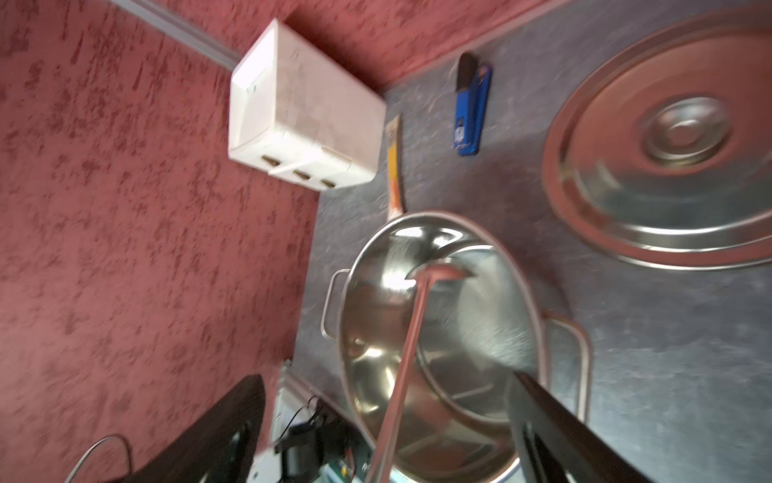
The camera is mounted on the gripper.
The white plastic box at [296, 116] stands 10.7 inches high.
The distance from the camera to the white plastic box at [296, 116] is 19.7 inches.
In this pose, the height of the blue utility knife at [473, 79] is 2.2 inches.
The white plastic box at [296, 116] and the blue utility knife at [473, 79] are 12.4 inches apart.
